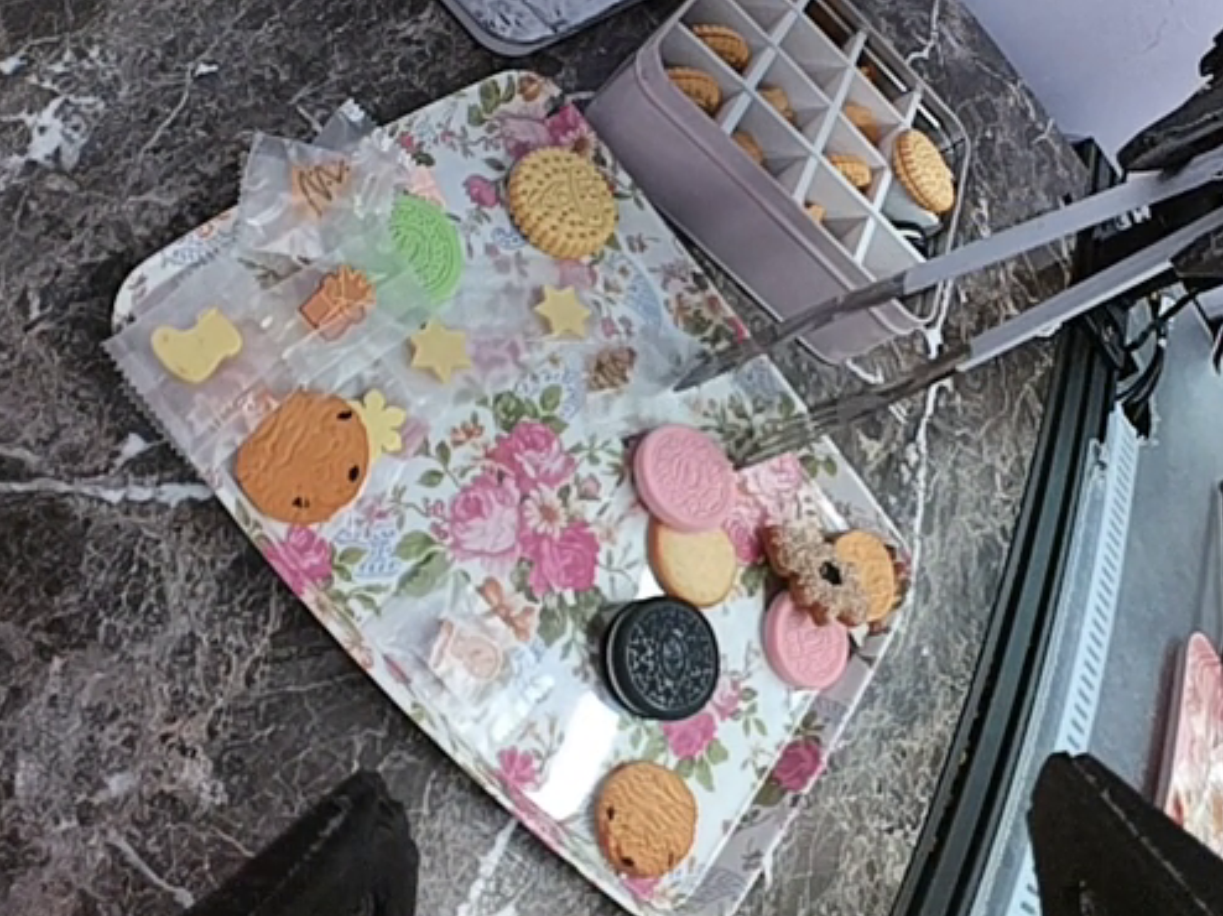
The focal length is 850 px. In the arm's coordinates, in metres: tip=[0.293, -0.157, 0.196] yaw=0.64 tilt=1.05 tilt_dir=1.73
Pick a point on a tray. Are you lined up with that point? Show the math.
Tray: pixel (538, 734)
Where the gripper would land if lowered vertically: (345, 763)
Offset right in the picture ≈ 0.065 m
Offset up in the picture ≈ 0.014 m
Picture right, in the arm's axes = (cos(yaw), sin(yaw)) = (cos(0.64), sin(0.64)) = (0.802, 0.597)
Picture up, in the arm's axes = (-sin(yaw), cos(yaw)) = (-0.597, 0.802)
Move = offset right · picture right + offset up · picture up = 0.065 · (0.802, 0.597) + 0.014 · (-0.597, 0.802) = (0.044, 0.050) m
Goal = tip + move = (0.293, -0.157) + (0.044, 0.050) = (0.337, -0.107) m
Distance to move = √(0.044² + 0.050²) = 0.067 m
Lined up (within 0.02 m)? 0.067 ≥ 0.02, so no
